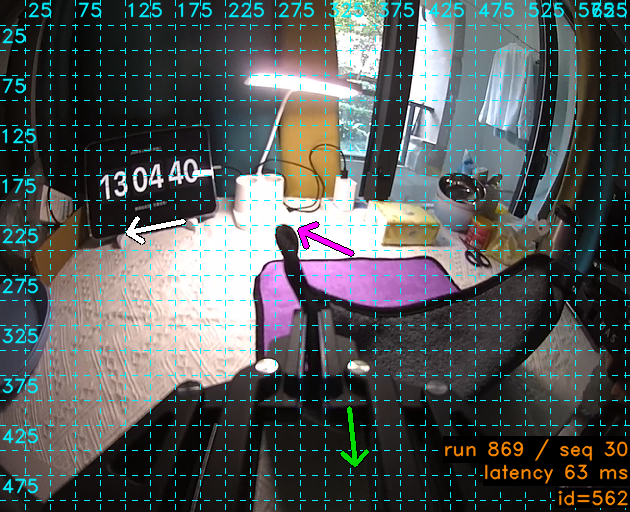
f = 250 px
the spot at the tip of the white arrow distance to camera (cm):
34.5
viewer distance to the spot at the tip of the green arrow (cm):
15.0
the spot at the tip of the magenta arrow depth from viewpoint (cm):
45.0
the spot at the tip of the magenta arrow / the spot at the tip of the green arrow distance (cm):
37.4
